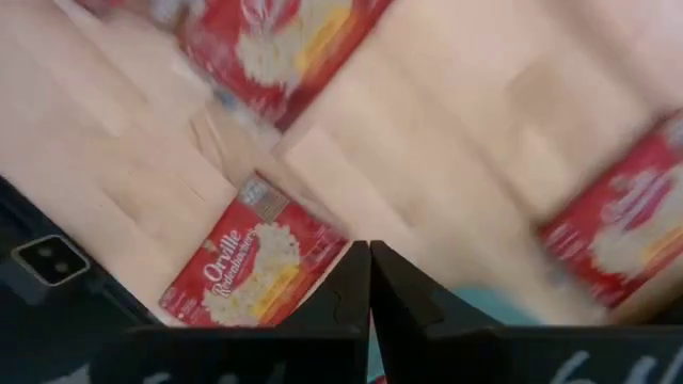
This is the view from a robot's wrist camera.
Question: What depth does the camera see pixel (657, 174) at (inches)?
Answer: 12 in

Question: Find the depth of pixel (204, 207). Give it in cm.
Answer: 32 cm

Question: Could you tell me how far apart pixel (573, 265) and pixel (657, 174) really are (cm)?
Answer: 10 cm

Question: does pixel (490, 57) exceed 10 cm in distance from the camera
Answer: yes

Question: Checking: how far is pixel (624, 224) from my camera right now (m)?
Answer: 0.30 m

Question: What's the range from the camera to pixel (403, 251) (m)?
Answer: 0.32 m

